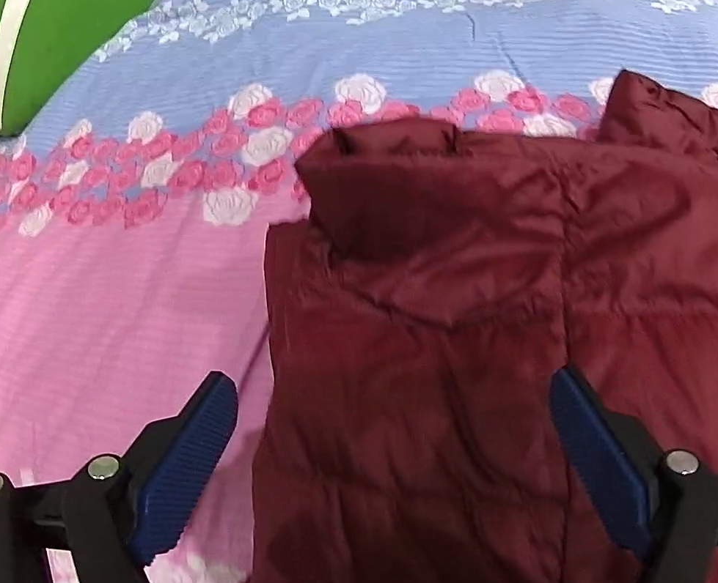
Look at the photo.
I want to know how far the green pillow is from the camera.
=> 13.2 in.
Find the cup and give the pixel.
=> Not in frame.
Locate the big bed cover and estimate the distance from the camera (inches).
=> (48, 329), 9.3 in
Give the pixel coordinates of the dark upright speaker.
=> Not in this picture.
